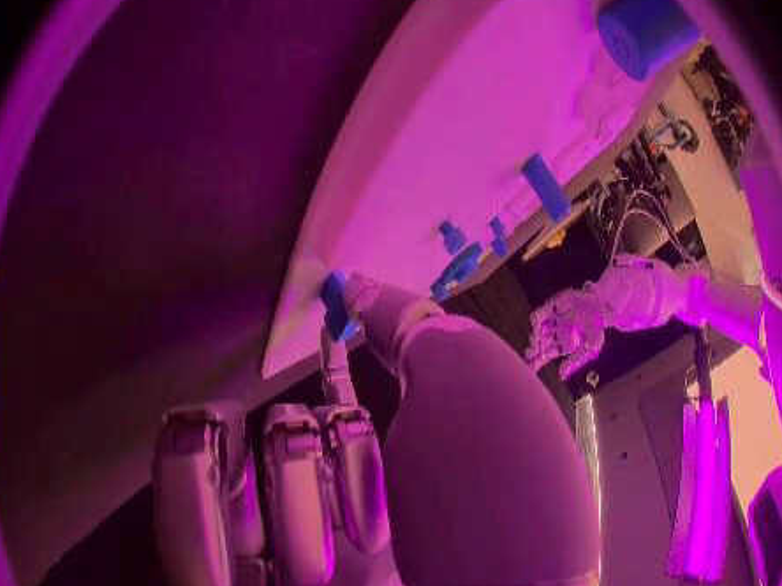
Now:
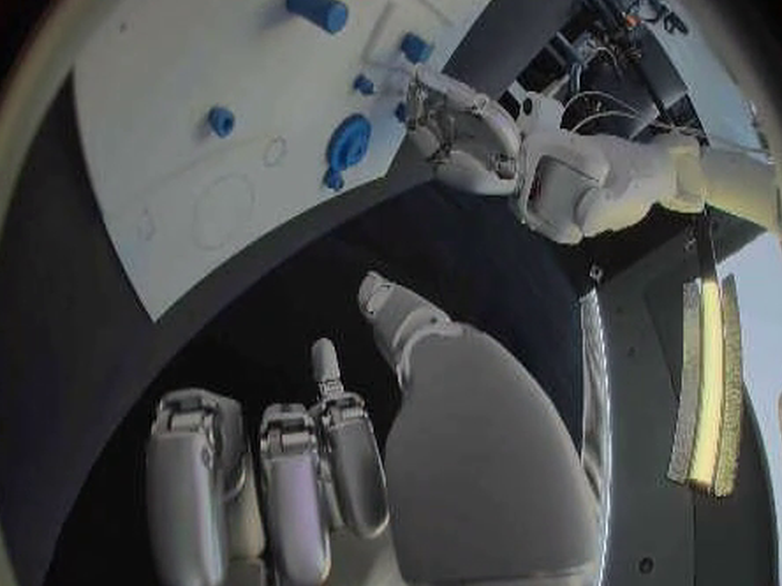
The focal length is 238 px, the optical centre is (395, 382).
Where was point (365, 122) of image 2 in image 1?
[479, 252]
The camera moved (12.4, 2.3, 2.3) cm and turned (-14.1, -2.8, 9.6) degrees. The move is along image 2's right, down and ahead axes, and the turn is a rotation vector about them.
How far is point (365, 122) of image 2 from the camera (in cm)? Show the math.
In image 1: (479, 252)
Lens distortion: too large to triangulate
Depth ~ 20.5 cm
